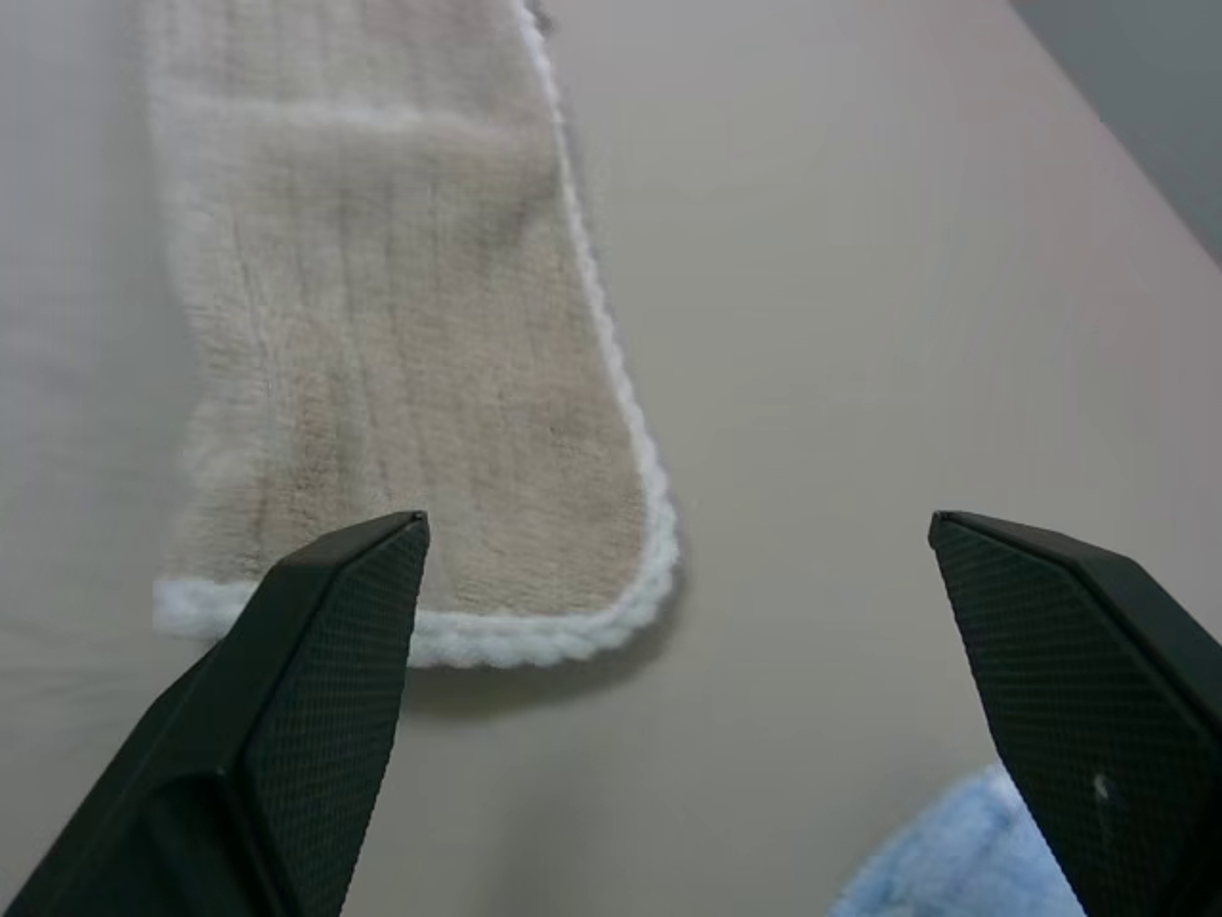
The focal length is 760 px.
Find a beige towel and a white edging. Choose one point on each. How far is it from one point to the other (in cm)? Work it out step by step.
Beige towel: at (384, 266), depth ≈ 18.4 cm
White edging: at (193, 606), depth ≈ 14.2 cm
Offset in the image plane ≈ 7.9 cm
Depth offset = 18.4 − 14.2 = 4.2 cm
Straight-line distance = √(offset in the image plane² + depth offset²) = √(7.9² + 4.2²) = 8.9 cm
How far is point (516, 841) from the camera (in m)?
0.14
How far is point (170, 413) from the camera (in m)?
0.16
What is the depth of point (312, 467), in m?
0.15
